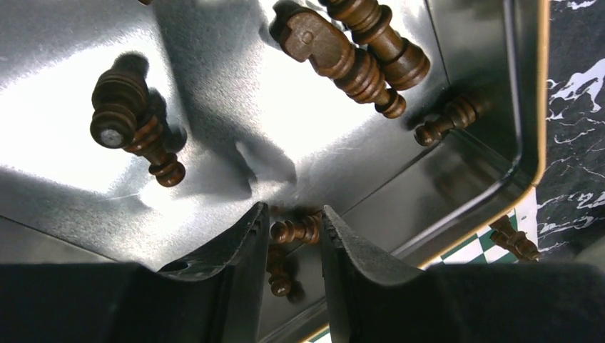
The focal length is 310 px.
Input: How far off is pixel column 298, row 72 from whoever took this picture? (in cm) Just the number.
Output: 12.5
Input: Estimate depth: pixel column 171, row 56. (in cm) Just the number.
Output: 10.7
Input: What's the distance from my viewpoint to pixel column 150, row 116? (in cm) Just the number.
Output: 9.9
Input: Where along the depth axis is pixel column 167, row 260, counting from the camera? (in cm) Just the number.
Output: 16.7
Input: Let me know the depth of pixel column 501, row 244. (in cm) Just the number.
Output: 27.1
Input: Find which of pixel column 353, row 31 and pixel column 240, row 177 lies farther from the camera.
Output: pixel column 240, row 177
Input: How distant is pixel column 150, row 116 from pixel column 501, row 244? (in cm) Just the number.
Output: 29.7
